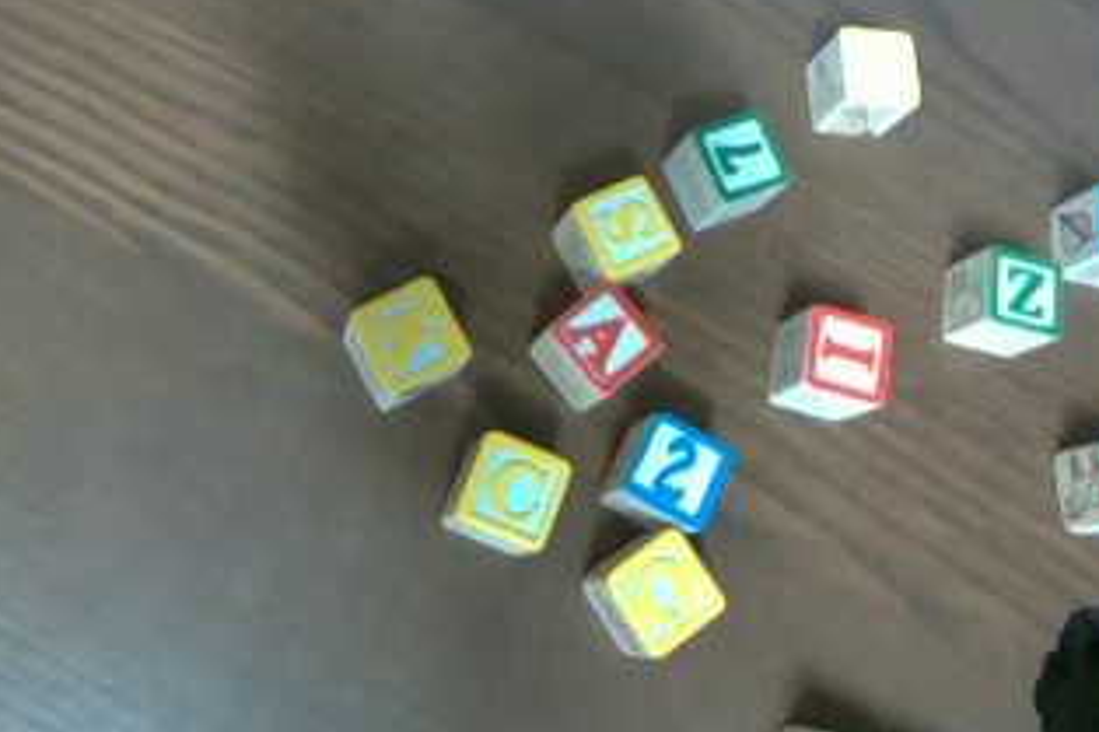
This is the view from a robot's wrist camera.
The estimated width of the yellow-faced block seen at column 512, row 488 is 3.3 cm.
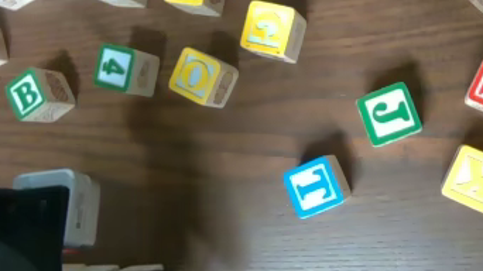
The estimated width of the green-framed cube seen at column 389, row 115 is 3.0 cm.
